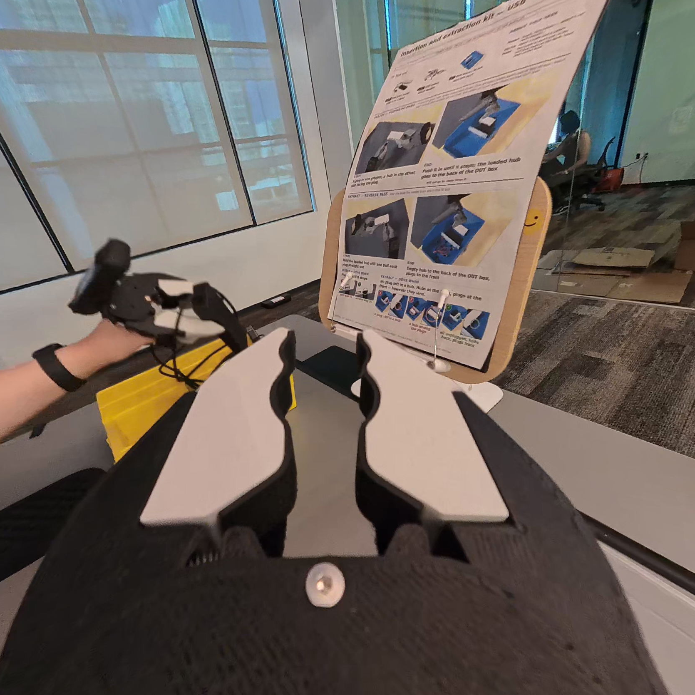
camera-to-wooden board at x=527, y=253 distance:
35 centimetres
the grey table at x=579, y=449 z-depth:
45 centimetres
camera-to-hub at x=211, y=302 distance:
47 centimetres
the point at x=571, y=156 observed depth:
465 centimetres
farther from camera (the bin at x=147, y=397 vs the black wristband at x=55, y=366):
the bin
